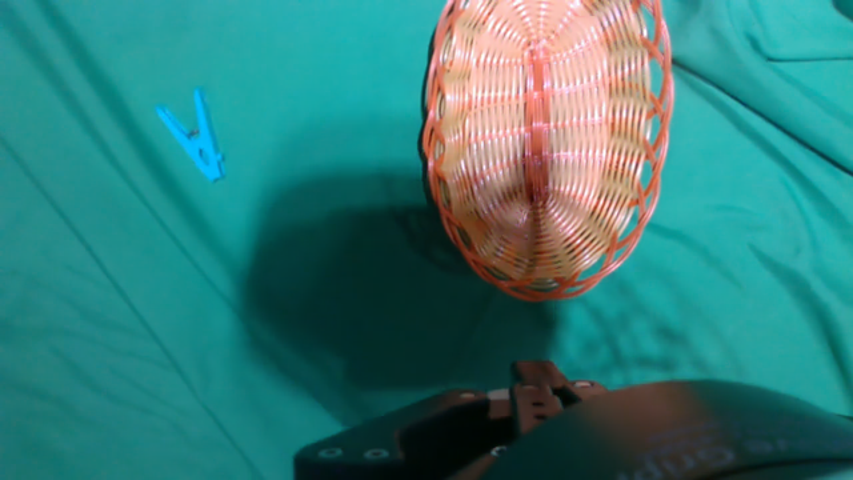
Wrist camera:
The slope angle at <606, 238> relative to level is 50°.
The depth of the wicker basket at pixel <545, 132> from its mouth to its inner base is 1.2 inches.
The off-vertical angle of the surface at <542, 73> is 88°.
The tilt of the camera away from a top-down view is 16°.
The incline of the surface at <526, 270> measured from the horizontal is 53°.
